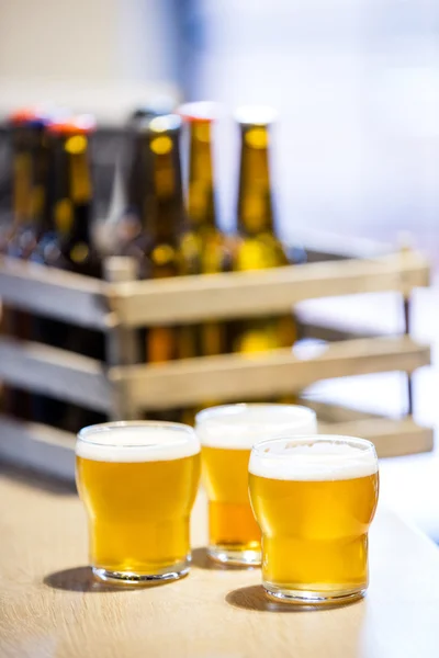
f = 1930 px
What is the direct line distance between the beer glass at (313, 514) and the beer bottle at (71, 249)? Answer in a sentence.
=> The distance of the beer glass at (313, 514) from the beer bottle at (71, 249) is about 49 cm.
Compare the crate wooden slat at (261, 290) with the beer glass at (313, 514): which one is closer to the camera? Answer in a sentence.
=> Between the crate wooden slat at (261, 290) and the beer glass at (313, 514), the lens is nearest to the beer glass.
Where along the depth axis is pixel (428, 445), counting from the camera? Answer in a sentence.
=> Along the camera's viewing axis, pixel (428, 445) is 135 cm out.
